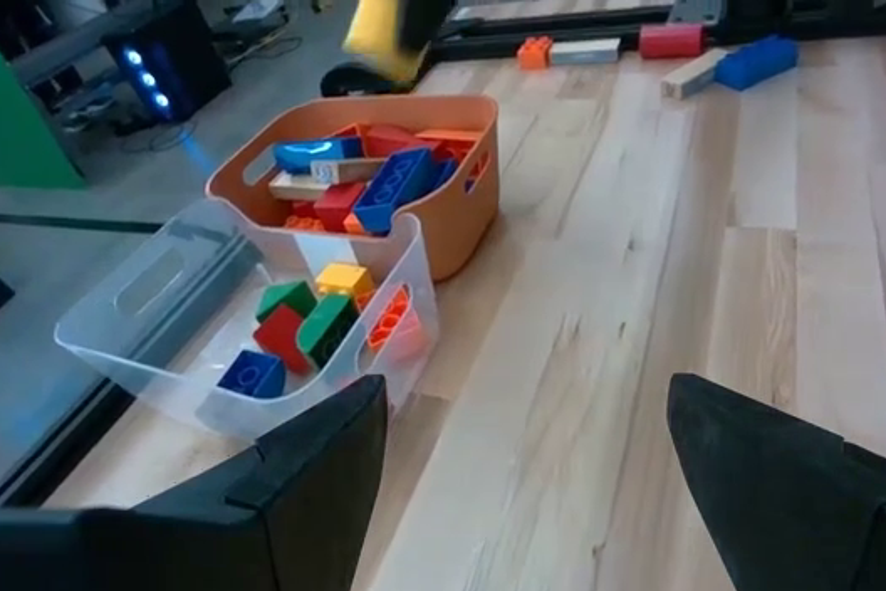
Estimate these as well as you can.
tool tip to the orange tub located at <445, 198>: 26 centimetres
